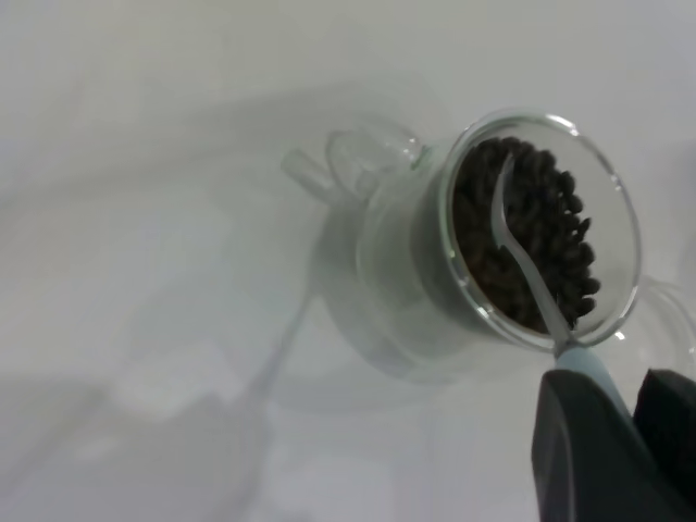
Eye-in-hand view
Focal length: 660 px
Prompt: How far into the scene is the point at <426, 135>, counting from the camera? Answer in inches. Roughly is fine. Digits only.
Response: 13

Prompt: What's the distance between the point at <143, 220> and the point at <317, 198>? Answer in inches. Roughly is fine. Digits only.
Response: 3

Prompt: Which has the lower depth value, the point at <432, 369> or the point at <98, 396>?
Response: point at <98, 396>

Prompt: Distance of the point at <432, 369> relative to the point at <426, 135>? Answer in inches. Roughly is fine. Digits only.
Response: 5

